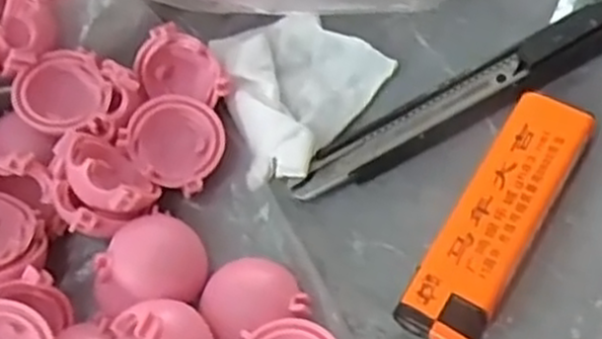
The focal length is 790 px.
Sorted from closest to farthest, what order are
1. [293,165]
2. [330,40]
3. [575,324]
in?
[575,324]
[293,165]
[330,40]

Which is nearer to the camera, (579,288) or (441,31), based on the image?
(579,288)

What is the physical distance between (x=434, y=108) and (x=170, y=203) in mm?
88

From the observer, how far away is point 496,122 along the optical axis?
24.5 cm

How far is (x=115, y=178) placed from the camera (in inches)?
9.88

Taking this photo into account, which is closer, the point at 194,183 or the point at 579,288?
the point at 579,288

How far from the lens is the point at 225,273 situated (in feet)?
0.751

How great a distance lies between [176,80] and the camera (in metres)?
0.269

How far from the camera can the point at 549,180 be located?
0.220 meters

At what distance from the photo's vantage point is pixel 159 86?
0.266 m

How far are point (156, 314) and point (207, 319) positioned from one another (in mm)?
16

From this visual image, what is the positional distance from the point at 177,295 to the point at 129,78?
0.237 feet

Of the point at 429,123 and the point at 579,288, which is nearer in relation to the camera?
the point at 579,288

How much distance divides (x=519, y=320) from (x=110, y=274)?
11.6 cm

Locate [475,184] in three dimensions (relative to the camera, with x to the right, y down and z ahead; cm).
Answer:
(5.0, 0.4, 22.3)

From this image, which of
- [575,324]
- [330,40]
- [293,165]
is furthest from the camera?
[330,40]

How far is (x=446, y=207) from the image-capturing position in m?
0.237

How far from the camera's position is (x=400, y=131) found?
0.242 meters

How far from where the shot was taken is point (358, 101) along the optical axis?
0.841ft

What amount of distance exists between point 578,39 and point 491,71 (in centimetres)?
2.8

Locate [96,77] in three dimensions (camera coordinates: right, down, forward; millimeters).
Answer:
(-68, -31, 266)

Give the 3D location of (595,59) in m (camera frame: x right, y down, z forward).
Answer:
(0.094, -0.035, 0.247)
